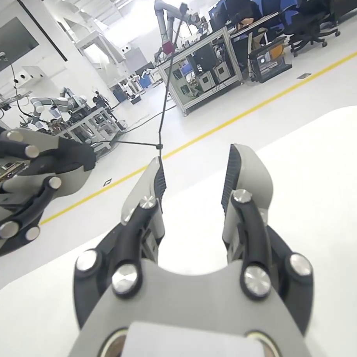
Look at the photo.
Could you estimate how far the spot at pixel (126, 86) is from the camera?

6.18 m.

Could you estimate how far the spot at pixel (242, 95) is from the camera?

2.43 m.

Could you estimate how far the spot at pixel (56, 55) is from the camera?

5.22 m.

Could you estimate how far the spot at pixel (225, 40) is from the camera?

2.39 m.

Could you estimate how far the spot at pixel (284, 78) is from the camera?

2.11 m.

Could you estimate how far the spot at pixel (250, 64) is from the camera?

2.39 m.

